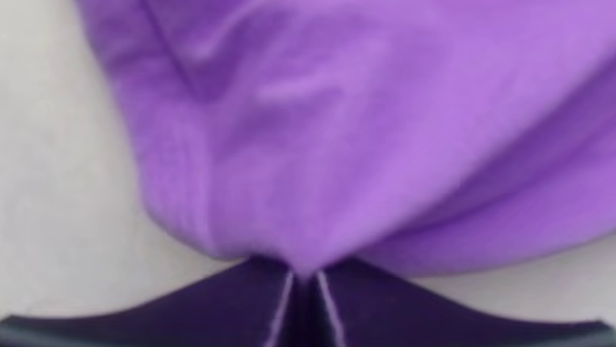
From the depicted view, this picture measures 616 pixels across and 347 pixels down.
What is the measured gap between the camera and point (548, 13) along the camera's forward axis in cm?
12.5

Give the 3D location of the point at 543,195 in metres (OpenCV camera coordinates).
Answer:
(0.081, 0.009, 0.142)

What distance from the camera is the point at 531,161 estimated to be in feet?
0.44

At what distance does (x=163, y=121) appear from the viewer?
0.397 feet

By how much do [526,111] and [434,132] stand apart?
0.107 feet

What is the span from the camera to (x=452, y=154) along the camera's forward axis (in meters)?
0.12

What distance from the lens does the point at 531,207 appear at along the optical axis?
0.463ft

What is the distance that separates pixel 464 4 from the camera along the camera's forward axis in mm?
122

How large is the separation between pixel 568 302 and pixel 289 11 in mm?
201

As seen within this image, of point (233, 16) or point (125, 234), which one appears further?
point (125, 234)

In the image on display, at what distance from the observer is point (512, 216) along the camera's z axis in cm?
14.0

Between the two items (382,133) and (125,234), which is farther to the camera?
(125,234)

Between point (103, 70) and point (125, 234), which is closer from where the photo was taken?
point (103, 70)

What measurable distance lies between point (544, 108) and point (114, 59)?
0.419 ft

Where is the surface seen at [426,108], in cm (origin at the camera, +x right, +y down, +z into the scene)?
(3.2, -1.7, 11.8)

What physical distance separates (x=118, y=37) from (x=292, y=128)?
0.05 m

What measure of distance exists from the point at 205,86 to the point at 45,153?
5.8 centimetres

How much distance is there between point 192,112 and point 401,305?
8.1 centimetres

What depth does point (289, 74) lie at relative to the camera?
4.50 inches

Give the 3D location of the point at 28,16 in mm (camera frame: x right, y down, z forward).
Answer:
(-82, -44, 108)

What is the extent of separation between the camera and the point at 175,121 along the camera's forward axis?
4.76 inches
